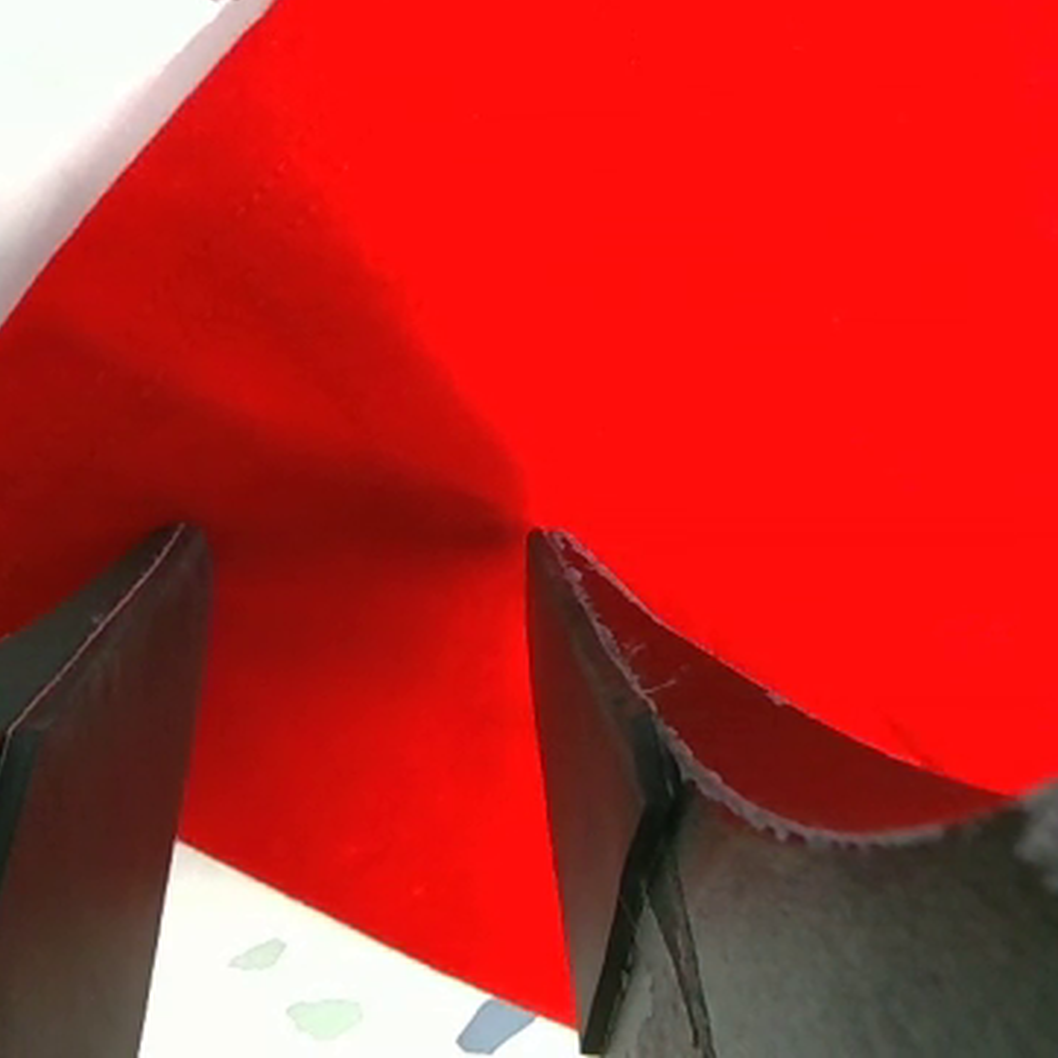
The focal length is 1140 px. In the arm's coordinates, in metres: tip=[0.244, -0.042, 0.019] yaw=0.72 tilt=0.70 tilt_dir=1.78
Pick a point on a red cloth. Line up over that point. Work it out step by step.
Red cloth: pixel (773, 165)
Going straight down, the gripper lands at: (336, 526)
Offset right in the picture ≈ 0.070 m
Offset up in the picture ≈ 0.048 m
Picture right, in the arm's axes = (cos(yaw), sin(yaw)) = (cos(0.72), sin(0.72)) = (0.752, 0.659)
Picture up, in the arm's axes = (-sin(yaw), cos(yaw)) = (-0.659, 0.752)
Move = offset right × picture right + offset up × picture up = 0.070 × (0.752, 0.659) + 0.048 × (-0.659, 0.752) = (0.021, 0.082) m
New position = tip + move = (0.244, -0.042) + (0.021, 0.082) = (0.265, 0.040) m
Distance to move = √(0.021² + 0.082²) = 0.085 m
Lined up before the move (within 0.02 m)? 0.085 ≥ 0.02, so no
